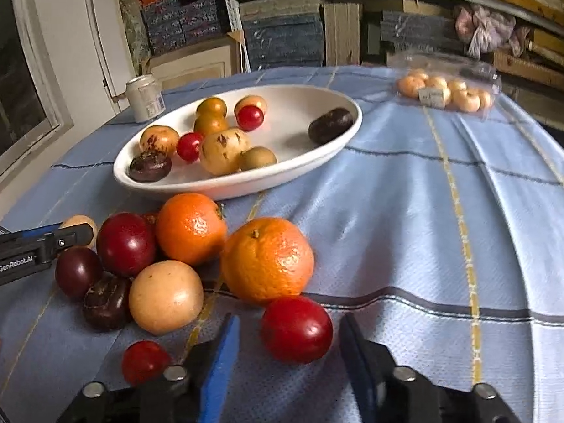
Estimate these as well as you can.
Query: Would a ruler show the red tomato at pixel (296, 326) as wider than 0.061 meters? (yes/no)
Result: no
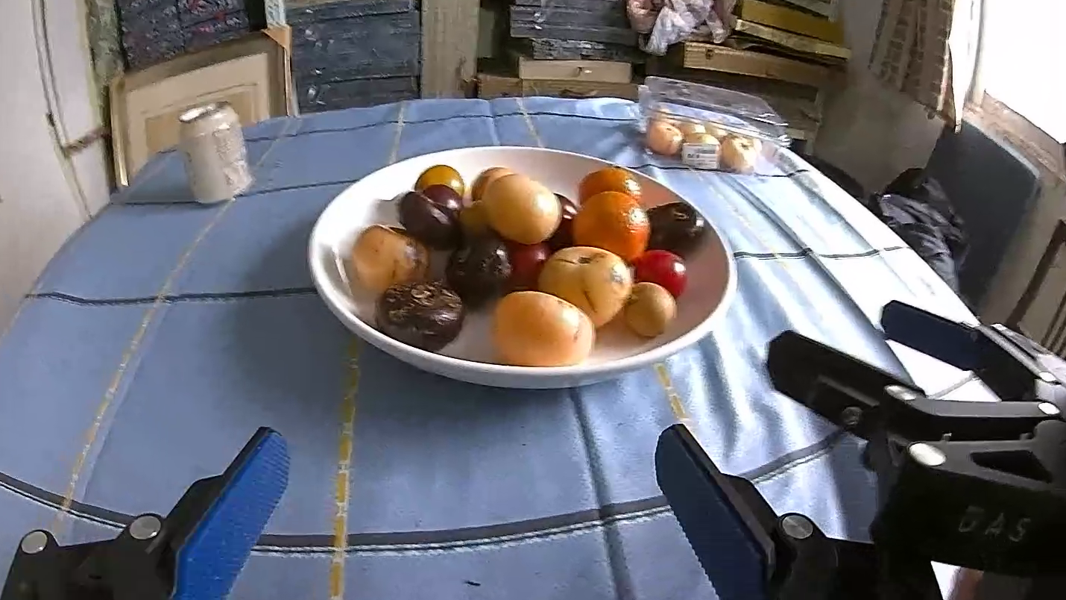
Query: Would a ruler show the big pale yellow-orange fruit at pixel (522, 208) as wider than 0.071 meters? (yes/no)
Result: no
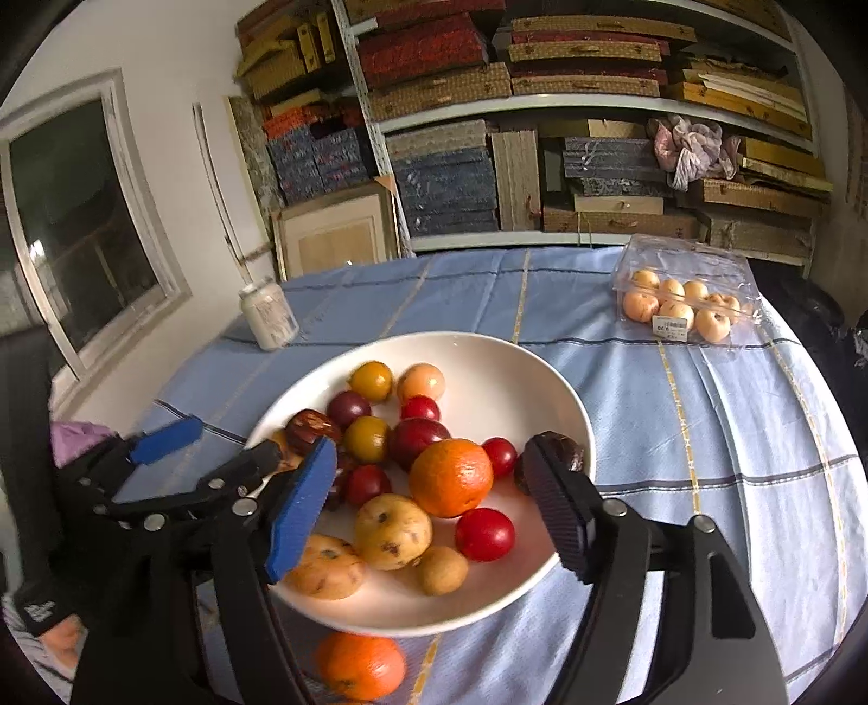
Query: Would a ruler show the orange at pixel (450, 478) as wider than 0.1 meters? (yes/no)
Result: no
